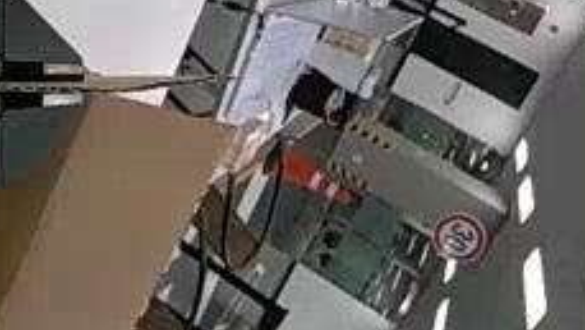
width across the round sign near (461, 234) (meters) ... 0.46
depth at the round sign near (461, 234) (meters) ... 4.83
